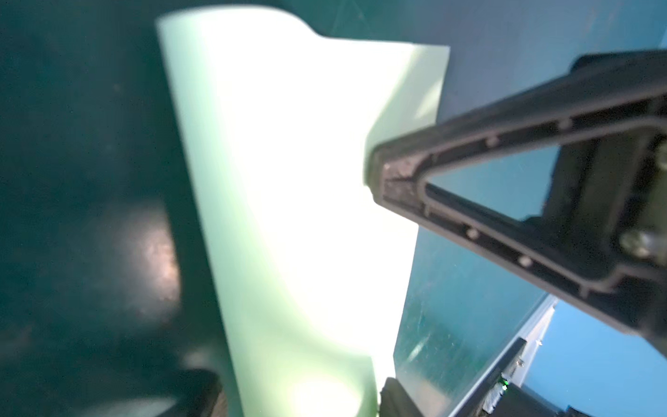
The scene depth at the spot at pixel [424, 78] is 111 mm.
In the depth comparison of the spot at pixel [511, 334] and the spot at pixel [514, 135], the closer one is the spot at pixel [514, 135].
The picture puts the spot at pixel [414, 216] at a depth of 99 mm.
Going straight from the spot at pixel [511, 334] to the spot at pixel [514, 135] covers 438 mm.
